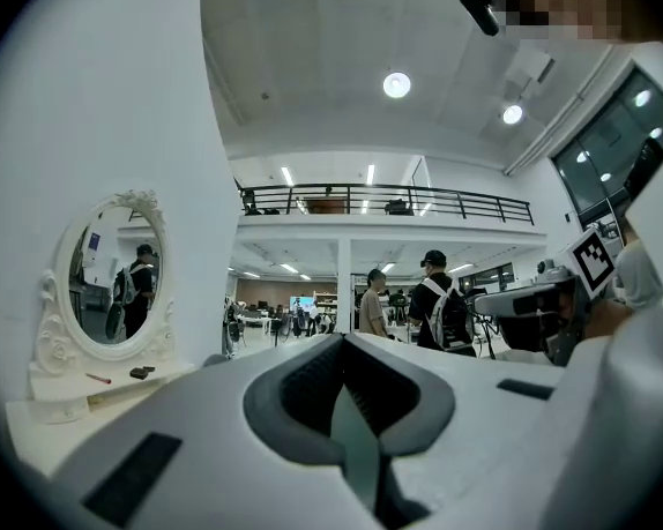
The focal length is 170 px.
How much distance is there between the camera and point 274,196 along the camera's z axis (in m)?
3.785

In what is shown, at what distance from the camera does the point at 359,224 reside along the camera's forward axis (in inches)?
126.41

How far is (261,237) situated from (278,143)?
9.064ft

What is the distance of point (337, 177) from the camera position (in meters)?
5.459

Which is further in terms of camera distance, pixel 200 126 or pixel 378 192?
pixel 378 192

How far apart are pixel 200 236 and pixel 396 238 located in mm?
3076

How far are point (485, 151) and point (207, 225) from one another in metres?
6.720

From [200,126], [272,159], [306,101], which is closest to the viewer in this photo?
[200,126]

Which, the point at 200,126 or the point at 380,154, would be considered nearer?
the point at 200,126

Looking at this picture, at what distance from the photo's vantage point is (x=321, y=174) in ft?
17.615

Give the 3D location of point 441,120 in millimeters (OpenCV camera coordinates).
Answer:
(2986, -3853, 3263)

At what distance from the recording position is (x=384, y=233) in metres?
3.202

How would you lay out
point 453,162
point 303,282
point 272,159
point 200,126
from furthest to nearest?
point 303,282 → point 272,159 → point 453,162 → point 200,126

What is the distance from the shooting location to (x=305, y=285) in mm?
6336

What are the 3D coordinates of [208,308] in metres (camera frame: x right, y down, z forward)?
(-0.844, 0.316, 1.062)

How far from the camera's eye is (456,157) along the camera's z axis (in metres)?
3.641

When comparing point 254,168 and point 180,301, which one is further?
point 254,168

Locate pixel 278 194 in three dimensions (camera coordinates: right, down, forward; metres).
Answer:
(-1.219, -1.601, 3.711)

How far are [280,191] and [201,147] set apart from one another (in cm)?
321.6

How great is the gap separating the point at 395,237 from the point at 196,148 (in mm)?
3180

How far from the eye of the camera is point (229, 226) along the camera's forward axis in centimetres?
127.1

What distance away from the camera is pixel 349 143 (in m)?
3.800

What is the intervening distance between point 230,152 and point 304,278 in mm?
4799
